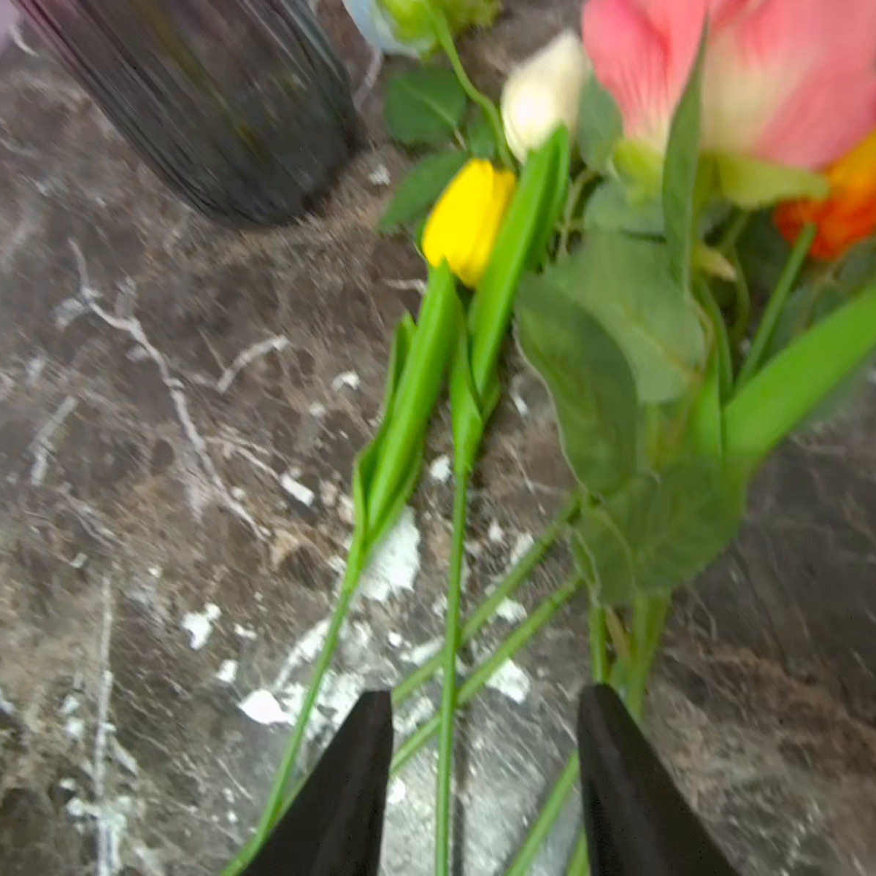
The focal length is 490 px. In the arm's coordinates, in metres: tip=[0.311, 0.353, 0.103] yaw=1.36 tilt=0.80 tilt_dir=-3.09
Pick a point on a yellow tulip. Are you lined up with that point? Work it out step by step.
Yellow tulip: pixel (468, 214)
Going straight down, the gripper lands at: (541, 664)
Error right in the picture ≈ -0.020 m
Error up in the picture ≈ 0.157 m
Picture right, in the arm's axes = (cos(yaw), sin(yaw)) = (cos(1.36), sin(1.36)) = (0.209, 0.978)
Picture up, in the arm's axes = (-sin(yaw), cos(yaw)) = (-0.978, 0.209)
Move = error right × picture right + error up × picture up = -0.020 × (0.209, 0.978) + 0.157 × (-0.978, 0.209) = (-0.158, 0.013) m
New position = tip + move = (0.311, 0.353) + (-0.158, 0.013) = (0.153, 0.366) m
Distance to move = √((-0.158)² + 0.013²) = 0.159 m
Lined up (within 0.02 m)? 0.159 ≥ 0.02, so no
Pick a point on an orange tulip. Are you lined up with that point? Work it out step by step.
Orange tulip: pixel (867, 177)
Going straight down, the gripper lands at: (541, 664)
Error right in the picture ≈ 0.114 m
Error up in the picture ≈ 0.142 m
Picture right, in the arm's axes = (cos(yaw), sin(yaw)) = (cos(1.36), sin(1.36)) = (0.209, 0.978)
Picture up, in the arm's axes = (-sin(yaw), cos(yaw)) = (-0.978, 0.209)
Move = error right × picture right + error up × picture up = 0.114 × (0.209, 0.978) + 0.142 × (-0.978, 0.209) = (-0.115, 0.141) m
New position = tip + move = (0.311, 0.353) + (-0.115, 0.141) = (0.196, 0.494) m
Distance to move = √((-0.115)² + 0.141²) = 0.182 m
Lined up (within 0.02 m)? 0.182 ≥ 0.02, so no
